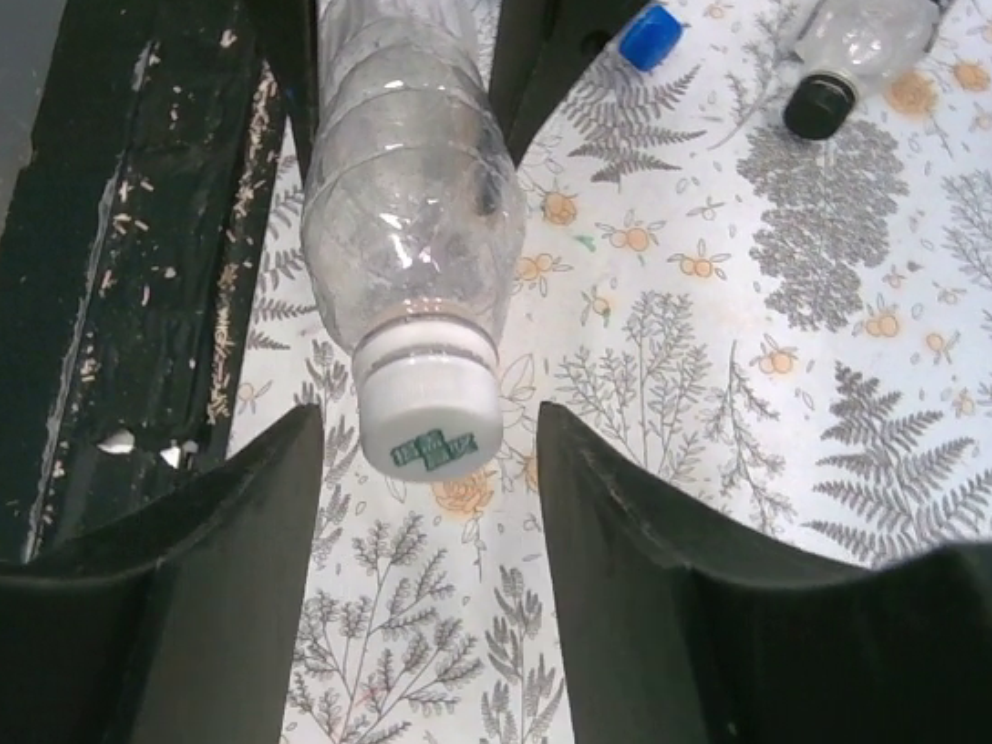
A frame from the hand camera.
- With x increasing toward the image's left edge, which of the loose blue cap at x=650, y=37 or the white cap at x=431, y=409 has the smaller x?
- The loose blue cap.
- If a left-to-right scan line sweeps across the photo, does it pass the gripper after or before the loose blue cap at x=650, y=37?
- Before.
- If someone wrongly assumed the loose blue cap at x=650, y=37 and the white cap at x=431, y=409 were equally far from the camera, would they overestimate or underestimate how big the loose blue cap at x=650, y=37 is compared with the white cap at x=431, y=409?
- Underestimate.
